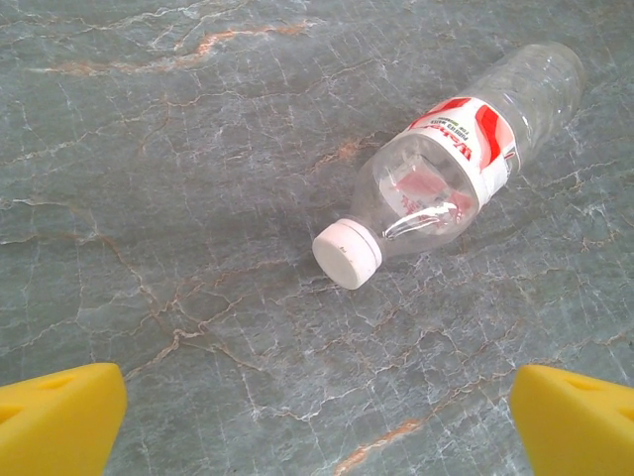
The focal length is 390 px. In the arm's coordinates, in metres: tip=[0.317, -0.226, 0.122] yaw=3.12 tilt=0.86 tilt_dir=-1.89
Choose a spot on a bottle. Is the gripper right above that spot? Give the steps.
Bottle: pixel (423, 187)
Going straight down, the gripper lands at: (247, 384)
Offset right in the picture ≈ 0.074 m
Offset up in the picture ≈ 0.092 m
Picture right, in the arm's axes = (cos(yaw), sin(yaw)) = (cos(3.12), sin(3.12)) = (-1.000, 0.022)
Picture up, in the arm's axes = (-sin(yaw), cos(yaw)) = (-0.022, -1.000)
Move = offset right × picture right + offset up × picture up = 0.074 × (-1.000, 0.022) + 0.092 × (-0.022, -1.000) = (-0.076, -0.090) m
Target = tip + move = (0.317, -0.226) + (-0.076, -0.090) = (0.241, -0.316) m
Length of the move = √((-0.076)² + (-0.090)²) = 0.118 m
Lined up (within 0.02 m)? 0.118 ≥ 0.02, so no
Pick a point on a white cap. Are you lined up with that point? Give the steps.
White cap: pixel (347, 250)
Going straight down, the gripper lands at: (247, 384)
Offset right in the picture ≈ 0.035 m
Offset up in the picture ≈ 0.057 m
Picture right, in the arm's axes = (cos(yaw), sin(yaw)) = (cos(3.12), sin(3.12)) = (-1.000, 0.022)
Picture up, in the arm's axes = (-sin(yaw), cos(yaw)) = (-0.022, -1.000)
Move = offset right × picture right + offset up × picture up = 0.035 × (-1.000, 0.022) + 0.057 × (-0.022, -1.000) = (-0.036, -0.056) m
Target = tip + move = (0.317, -0.226) + (-0.036, -0.056) = (0.281, -0.282) m
Length of the move = √((-0.036)² + (-0.056)²) = 0.067 m
Lined up (within 0.02 m)? 0.067 ≥ 0.02, so no
